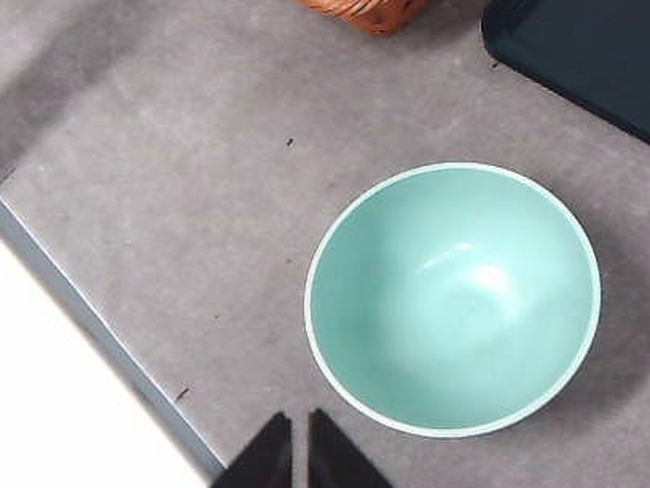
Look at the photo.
1. distance camera pixel (188,453)
I need it in m. Just the number.
0.36
2. Could you check which is nearer to the camera, pixel (217,212) or pixel (209,458)?
pixel (209,458)
3. What's the distance to pixel (539,55) from the camera position? I need it in m. Just the number.
0.39
4. Less than 0.5 m from the camera: is that where pixel (344,383) is?
yes
5. how much further back is pixel (504,35) compared to pixel (322,361)
I need it in m. Just the number.
0.11
